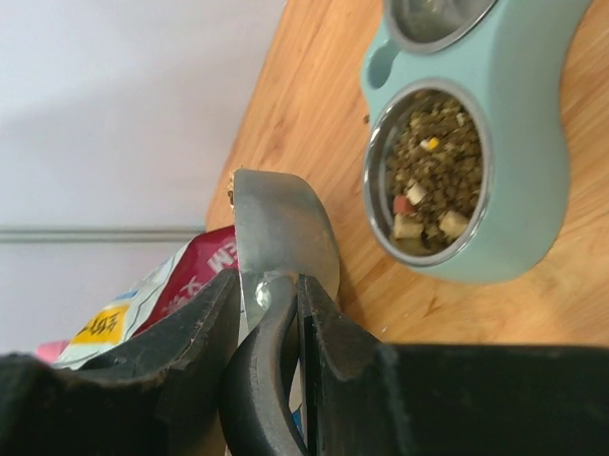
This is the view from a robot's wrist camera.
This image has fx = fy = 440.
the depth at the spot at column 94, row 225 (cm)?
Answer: 97.2 cm.
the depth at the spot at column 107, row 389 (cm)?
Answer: 4.3 cm.
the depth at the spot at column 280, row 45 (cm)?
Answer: 66.4 cm.
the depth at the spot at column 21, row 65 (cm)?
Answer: 61.6 cm.
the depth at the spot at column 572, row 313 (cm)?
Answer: 27.1 cm.
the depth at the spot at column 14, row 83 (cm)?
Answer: 63.6 cm.
